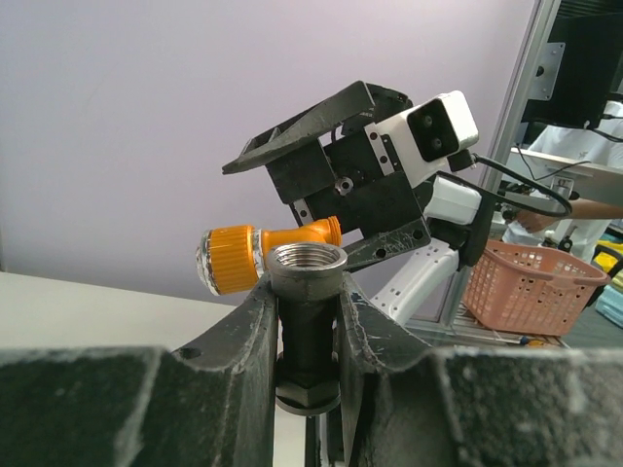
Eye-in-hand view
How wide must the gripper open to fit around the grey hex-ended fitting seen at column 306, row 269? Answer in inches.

Best guess: 0.9 inches.

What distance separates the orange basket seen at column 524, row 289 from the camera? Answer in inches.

It's roughly 32.6 inches from the lens.

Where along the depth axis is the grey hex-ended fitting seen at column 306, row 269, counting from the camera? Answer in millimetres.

I'd say 114 millimetres.

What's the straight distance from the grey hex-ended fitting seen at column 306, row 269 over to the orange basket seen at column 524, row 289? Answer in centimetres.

They're about 85.9 centimetres apart.

